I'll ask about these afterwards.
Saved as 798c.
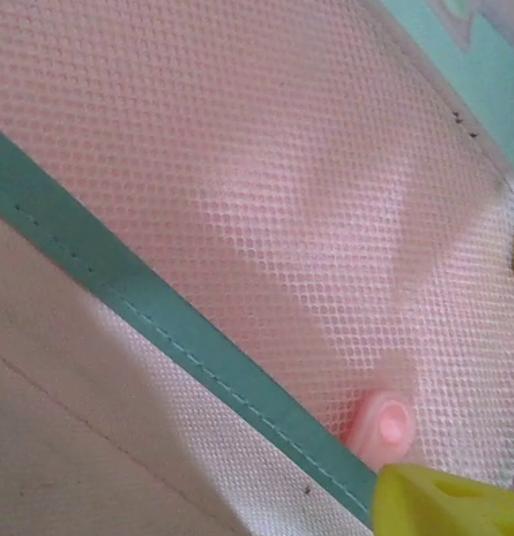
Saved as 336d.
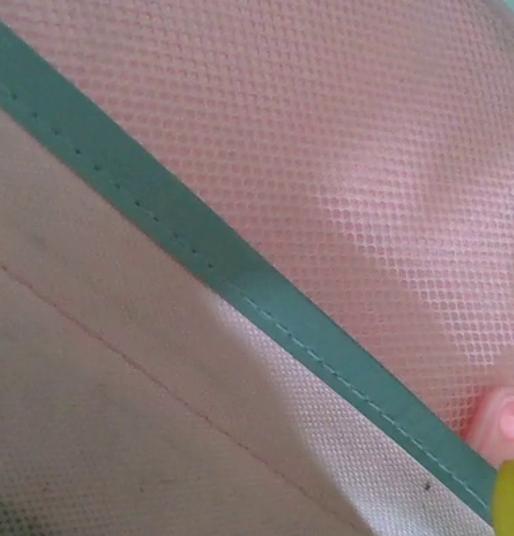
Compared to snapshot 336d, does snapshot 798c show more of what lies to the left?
no
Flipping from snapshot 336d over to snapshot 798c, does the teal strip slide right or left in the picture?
left
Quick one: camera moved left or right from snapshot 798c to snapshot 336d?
left
